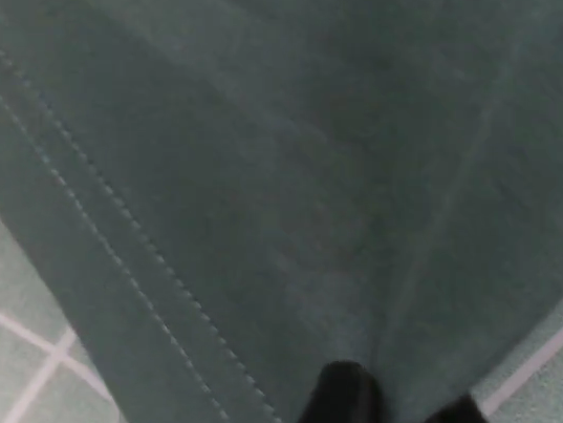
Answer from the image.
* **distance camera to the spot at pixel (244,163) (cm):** 18
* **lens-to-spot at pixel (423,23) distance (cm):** 16
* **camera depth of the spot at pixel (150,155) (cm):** 18
